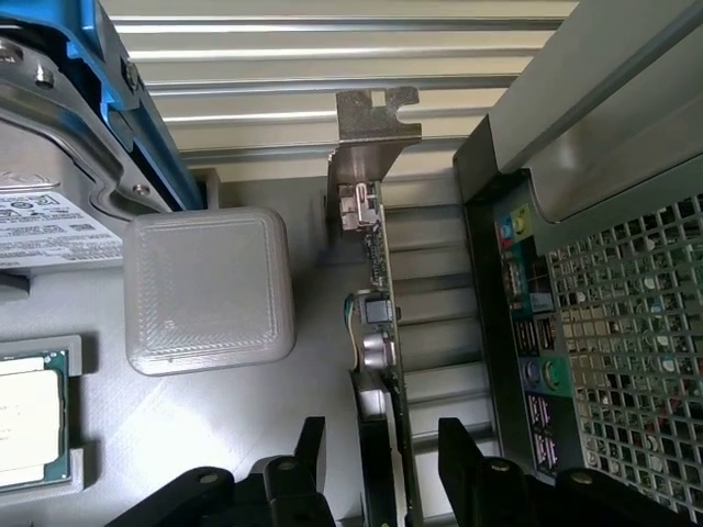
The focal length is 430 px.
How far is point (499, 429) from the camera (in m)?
0.209
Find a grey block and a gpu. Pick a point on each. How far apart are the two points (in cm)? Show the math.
Grey block: pixel (210, 288), depth ~ 7.3 cm
Gpu: pixel (381, 317), depth ~ 13.7 cm
Difference across the image ~ 3.6 cm
Depth difference = 13.7 - 7.3 = 6.4 cm
Distance = sqrt(difference across the image**2 + depth difference**2) = sqrt(3.6**2 + 6.4**2) = 7.3 cm
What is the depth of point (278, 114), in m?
0.239
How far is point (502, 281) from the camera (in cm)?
21.7
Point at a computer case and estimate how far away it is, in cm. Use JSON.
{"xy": [615, 363], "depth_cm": 14.9}
